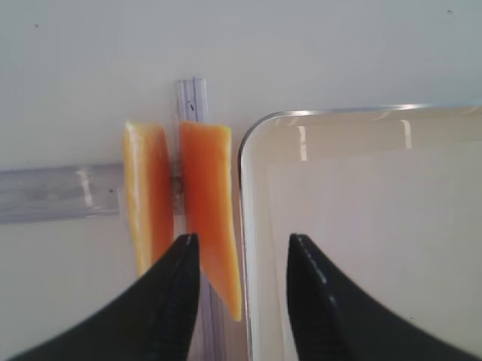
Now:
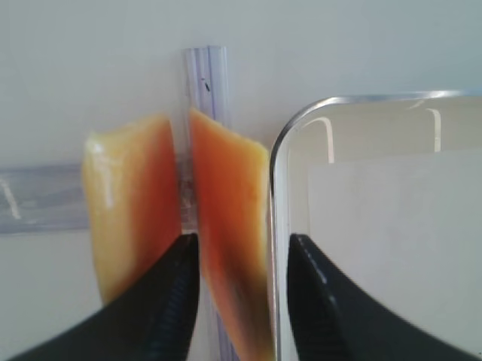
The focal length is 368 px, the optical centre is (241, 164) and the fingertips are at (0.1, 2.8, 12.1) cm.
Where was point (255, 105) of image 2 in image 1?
[227, 119]
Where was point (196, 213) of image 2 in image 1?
[184, 202]
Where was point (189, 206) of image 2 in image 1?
[178, 196]
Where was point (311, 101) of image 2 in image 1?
[270, 112]
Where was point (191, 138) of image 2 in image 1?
[180, 142]
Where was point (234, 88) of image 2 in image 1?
[212, 108]
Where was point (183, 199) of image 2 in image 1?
[173, 191]
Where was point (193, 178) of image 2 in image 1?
[182, 173]
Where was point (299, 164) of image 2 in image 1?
[260, 164]
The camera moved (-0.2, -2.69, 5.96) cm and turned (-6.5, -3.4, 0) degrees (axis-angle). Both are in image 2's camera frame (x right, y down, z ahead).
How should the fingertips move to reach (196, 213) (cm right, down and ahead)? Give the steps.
In image 1: (184, 202)
Lens distortion: small
Corrected for the turn = (184, 202) rotated by (6.5, 3.4, 0) degrees = (206, 160)
Disparity in y = 160 - 213 = -53 px
Pixels from centre = 160 - 164 = -4 px
Depth = (focal length * move down - pixels from centre * move ahead) / disparity = (368 * (-2.69) - (-4) * 5.96) / (-53) = (-989.92 - (-23.84)) / (-53) = -966.08 / (-53) = 18.2 cm
Right of the camera = (x - centre x) * depth / focal length = (196 - 241) * 18.2 / 368 = -2.2 cm
Down from the camera = (y - centre y) * depth / focal length = (213 - 164) * 18.2 / 368 = 2.4 cm
Offset = (right, down, depth) - fingertips = (-2.2, 2.4, 18.2) - (0.1, 2.8, 12.1) = (-2.3, -0.4, 6.1) cm
Between the fingers? no
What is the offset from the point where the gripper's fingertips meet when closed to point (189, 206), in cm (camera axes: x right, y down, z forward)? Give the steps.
In image 1: (178, 196)
Lens distortion: small
Corrected for the turn = (178, 196) rotated by (6.5, 3.4, 0) degrees = (200, 154)
Disparity in y = 154 - 206 = -52 px
Pixels from centre = 154 - 164 = -10 px
Depth = (focal length * move down - pixels from centre * move ahead) / disparity = (368 * (-2.69) - (-10) * 5.96) / (-52) = (-989.92 - (-59.6)) / (-52) = -930.32 / (-52) = 17.9 cm
Right of the camera = (x - centre x) * depth / focal length = (189 - 241) * 17.9 / 368 = -2.5 cm
Down from the camera = (y - centre y) * depth / focal length = (206 - 164) * 17.9 / 368 = 2.0 cm
Offset = (right, down, depth) - fingertips = (-2.5, 2.0, 17.9) - (0.1, 2.8, 12.1) = (-2.6, -0.8, 5.8) cm
Between the fingers? no
